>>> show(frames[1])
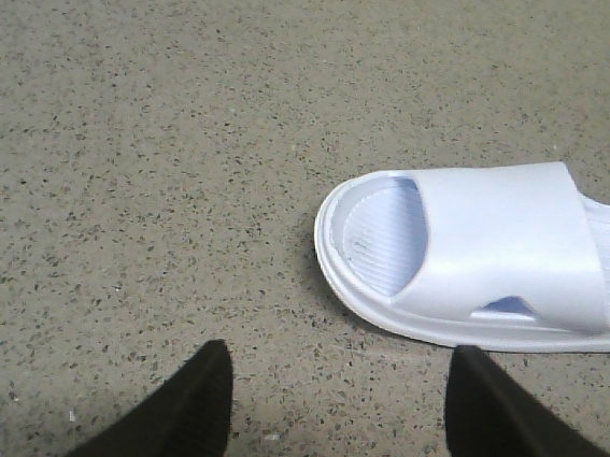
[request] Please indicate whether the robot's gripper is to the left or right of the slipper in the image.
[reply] left
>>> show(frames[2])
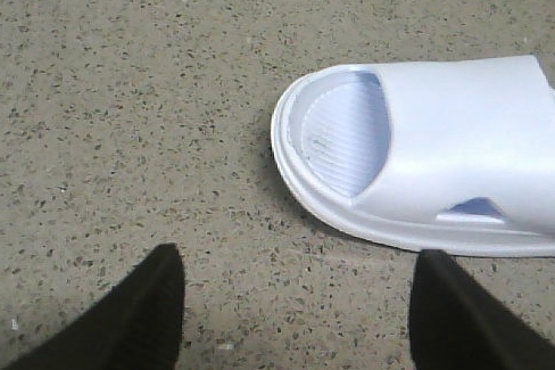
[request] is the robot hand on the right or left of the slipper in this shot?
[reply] left
